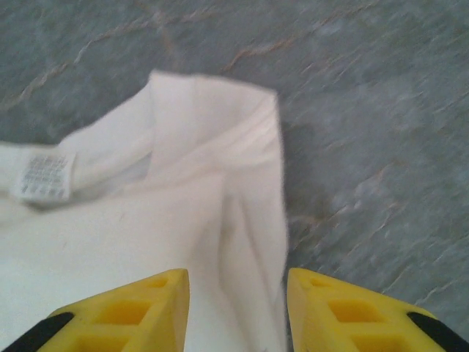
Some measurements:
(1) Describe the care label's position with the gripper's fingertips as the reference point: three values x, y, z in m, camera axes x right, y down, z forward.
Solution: (-0.103, -0.030, 0.056)
